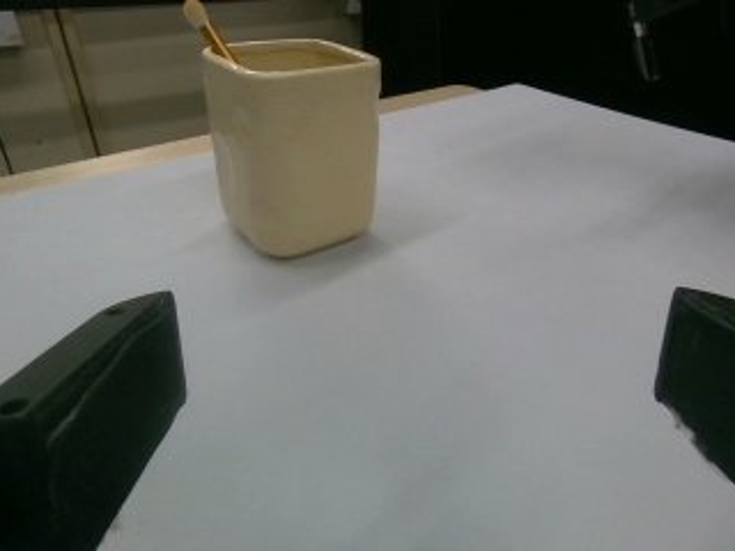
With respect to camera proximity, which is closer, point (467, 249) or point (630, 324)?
point (630, 324)

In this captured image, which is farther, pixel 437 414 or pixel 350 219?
pixel 350 219

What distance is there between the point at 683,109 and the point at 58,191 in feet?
3.63

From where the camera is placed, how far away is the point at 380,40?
4.591 feet

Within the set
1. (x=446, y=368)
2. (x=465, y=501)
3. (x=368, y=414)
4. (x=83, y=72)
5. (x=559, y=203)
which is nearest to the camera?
(x=465, y=501)

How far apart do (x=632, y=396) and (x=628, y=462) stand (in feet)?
0.13

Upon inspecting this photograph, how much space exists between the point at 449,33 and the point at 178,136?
2.824 ft

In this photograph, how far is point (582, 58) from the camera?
113.8 cm

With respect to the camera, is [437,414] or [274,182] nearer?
[437,414]

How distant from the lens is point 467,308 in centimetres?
27.3

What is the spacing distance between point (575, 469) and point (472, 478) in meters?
0.04

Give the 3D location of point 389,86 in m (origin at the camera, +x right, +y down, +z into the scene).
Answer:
(0.066, -0.571, 1.499)

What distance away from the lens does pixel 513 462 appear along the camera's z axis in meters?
0.19

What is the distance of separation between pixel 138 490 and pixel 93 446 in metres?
0.14

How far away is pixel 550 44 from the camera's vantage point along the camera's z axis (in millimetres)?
1191

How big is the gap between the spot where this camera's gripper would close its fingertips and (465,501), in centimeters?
10.3

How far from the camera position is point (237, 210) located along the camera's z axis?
303 millimetres

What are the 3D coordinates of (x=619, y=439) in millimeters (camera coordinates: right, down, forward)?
(104, 68, 204)

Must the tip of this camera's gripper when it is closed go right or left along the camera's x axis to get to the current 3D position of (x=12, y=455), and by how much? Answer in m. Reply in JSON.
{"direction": "left", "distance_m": 0.047}

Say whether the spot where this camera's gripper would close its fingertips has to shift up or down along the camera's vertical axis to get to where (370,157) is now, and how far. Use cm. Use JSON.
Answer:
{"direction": "up", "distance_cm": 7.7}

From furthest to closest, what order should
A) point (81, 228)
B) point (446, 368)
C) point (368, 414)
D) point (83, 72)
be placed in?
point (83, 72) → point (81, 228) → point (446, 368) → point (368, 414)

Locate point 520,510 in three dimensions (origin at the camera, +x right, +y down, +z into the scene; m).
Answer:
(0.055, 0.084, 0.177)

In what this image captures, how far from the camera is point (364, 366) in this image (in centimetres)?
23.5

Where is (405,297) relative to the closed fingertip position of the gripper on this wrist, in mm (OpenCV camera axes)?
(11, 5, 166)

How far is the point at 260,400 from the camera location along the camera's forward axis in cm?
21.6

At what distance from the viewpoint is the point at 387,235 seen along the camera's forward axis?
0.34 metres

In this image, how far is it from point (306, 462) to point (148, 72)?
1455mm
